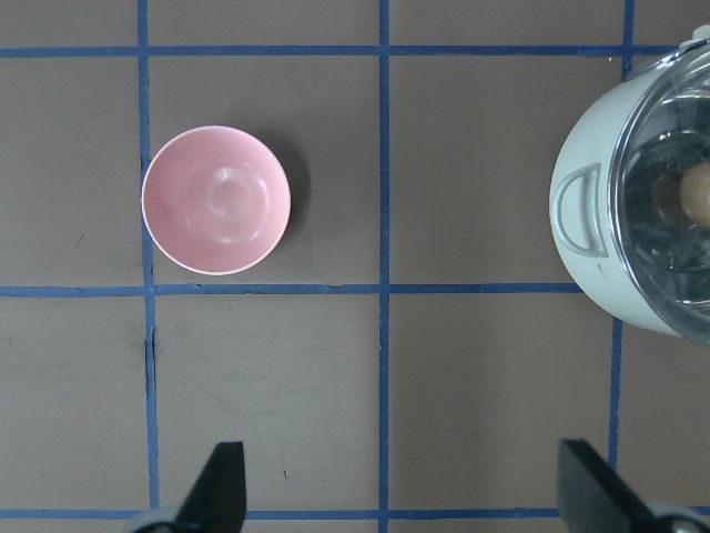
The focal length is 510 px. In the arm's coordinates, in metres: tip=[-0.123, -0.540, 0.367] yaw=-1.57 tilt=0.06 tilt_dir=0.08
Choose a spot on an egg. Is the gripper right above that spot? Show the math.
Egg: pixel (691, 210)
Going straight down, the gripper lands at: (372, 306)
Offset right in the picture ≈ 0.288 m
Offset up in the picture ≈ 0.093 m
Picture right, in the arm's axes = (cos(yaw), sin(yaw)) = (cos(-1.57), sin(-1.57)) = (0.001, -1.000)
Picture up, in the arm's axes = (-sin(yaw), cos(yaw)) = (1.000, 0.001)
Move = offset right × picture right + offset up × picture up = 0.288 × (0.001, -1.000) + 0.093 × (1.000, 0.001) = (0.093, -0.288) m
Target = tip + move = (-0.123, -0.540) + (0.093, -0.288) = (-0.030, -0.828) m
Length of the move = √(0.093² + (-0.288)²) = 0.303 m
Lined up (within 0.02 m)? 0.303 ≥ 0.02, so no
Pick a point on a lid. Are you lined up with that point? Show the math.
Lid: pixel (659, 213)
Going straight down, the gripper lands at: (372, 306)
Offset right in the picture ≈ 0.268 m
Offset up in the picture ≈ 0.091 m
Picture right, in the arm's axes = (cos(yaw), sin(yaw)) = (cos(-1.57), sin(-1.57)) = (0.001, -1.000)
Picture up, in the arm's axes = (-sin(yaw), cos(yaw)) = (1.000, 0.001)
Move = offset right × picture right + offset up × picture up = 0.268 × (0.001, -1.000) + 0.091 × (1.000, 0.001) = (0.091, -0.268) m
Target = tip + move = (-0.123, -0.540) + (0.091, -0.268) = (-0.032, -0.808) m
Length of the move = √(0.091² + (-0.268)²) = 0.283 m
Lined up (within 0.02 m)? 0.283 ≥ 0.02, so no
